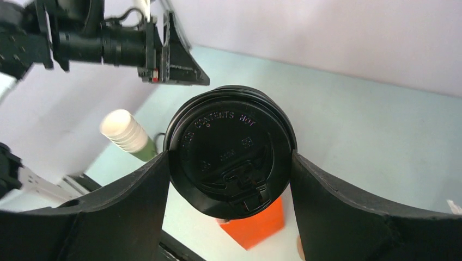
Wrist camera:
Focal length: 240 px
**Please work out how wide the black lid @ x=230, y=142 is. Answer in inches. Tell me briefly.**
The black lid @ x=230, y=142 measures 3.3 inches across.

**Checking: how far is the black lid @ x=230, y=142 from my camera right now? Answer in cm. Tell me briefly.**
In this image, the depth of the black lid @ x=230, y=142 is roughly 14.7 centimeters.

